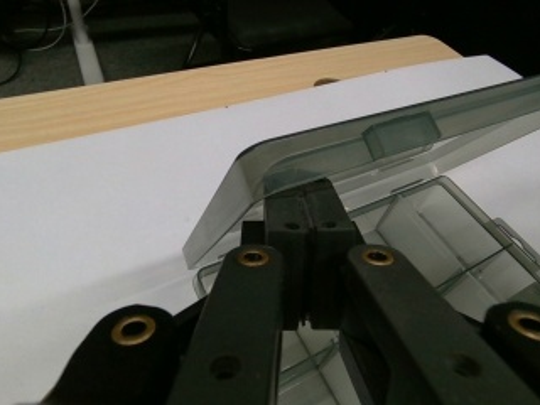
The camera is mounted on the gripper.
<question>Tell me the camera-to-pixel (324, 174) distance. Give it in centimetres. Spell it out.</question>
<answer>Ten centimetres.</answer>
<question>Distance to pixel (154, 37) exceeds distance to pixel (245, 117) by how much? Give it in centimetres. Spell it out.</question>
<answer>One hundred twenty-two centimetres.</answer>
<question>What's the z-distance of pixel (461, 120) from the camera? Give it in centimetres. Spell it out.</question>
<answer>Eleven centimetres.</answer>
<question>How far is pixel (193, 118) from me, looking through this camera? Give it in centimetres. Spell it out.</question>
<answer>Thirty-three centimetres.</answer>
